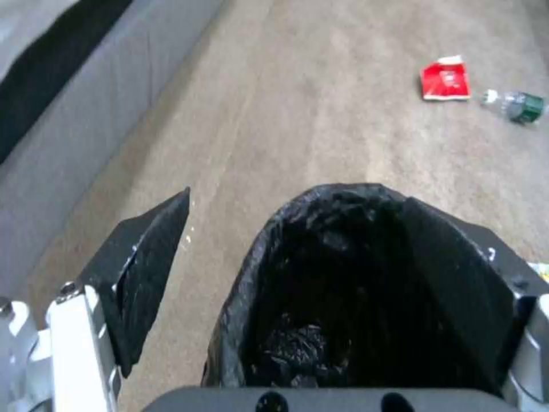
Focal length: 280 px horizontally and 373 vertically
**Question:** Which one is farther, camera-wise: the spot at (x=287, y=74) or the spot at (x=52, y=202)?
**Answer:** the spot at (x=287, y=74)

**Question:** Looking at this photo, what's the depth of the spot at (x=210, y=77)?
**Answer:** 674 mm

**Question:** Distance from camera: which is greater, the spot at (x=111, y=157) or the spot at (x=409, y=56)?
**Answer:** the spot at (x=409, y=56)

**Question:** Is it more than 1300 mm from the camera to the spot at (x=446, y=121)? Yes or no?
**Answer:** no

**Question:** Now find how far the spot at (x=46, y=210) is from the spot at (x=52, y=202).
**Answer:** 13 mm

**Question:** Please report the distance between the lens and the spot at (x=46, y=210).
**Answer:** 401 mm

